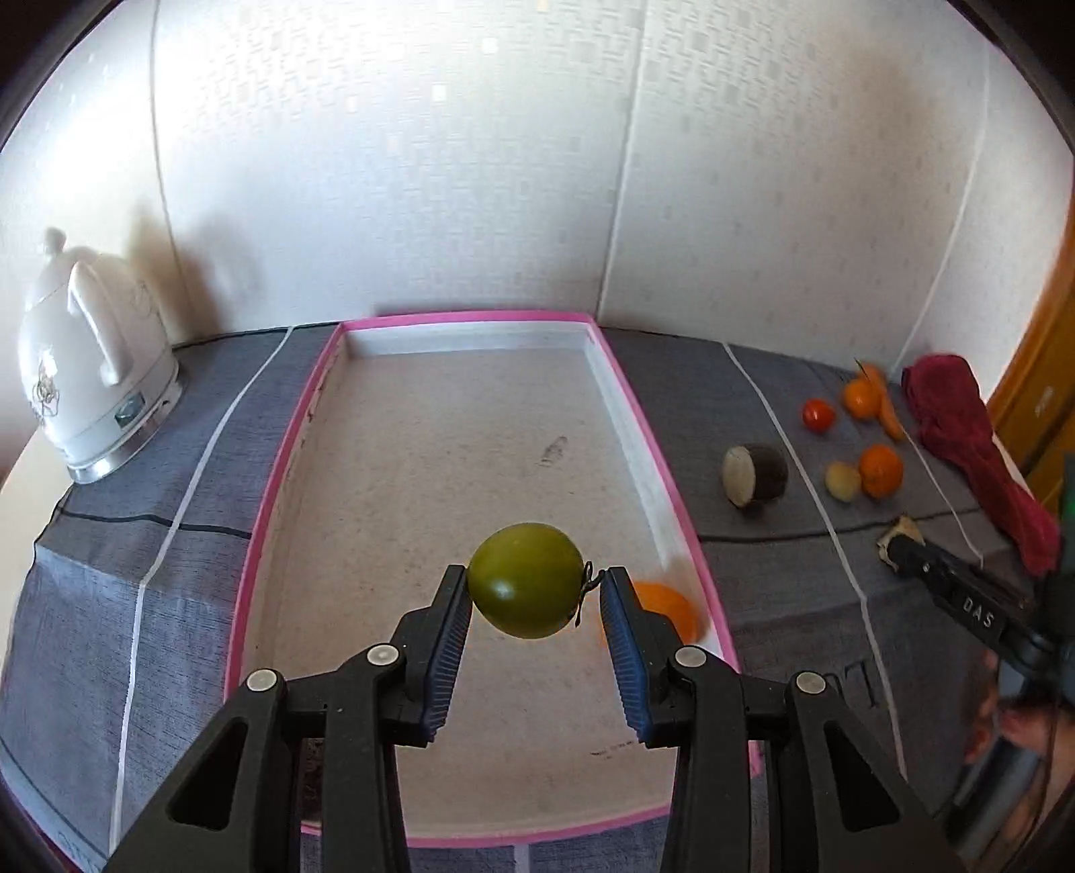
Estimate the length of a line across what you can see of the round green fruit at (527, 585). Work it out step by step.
Physical size ≈ 3.2 cm
Endpoints: (490, 623), (572, 541)
Size in the image = √((572 - 490)² + (623 - 541)²) = 116 px
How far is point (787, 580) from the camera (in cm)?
18.6
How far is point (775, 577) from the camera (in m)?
0.187
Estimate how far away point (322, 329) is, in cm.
30.9
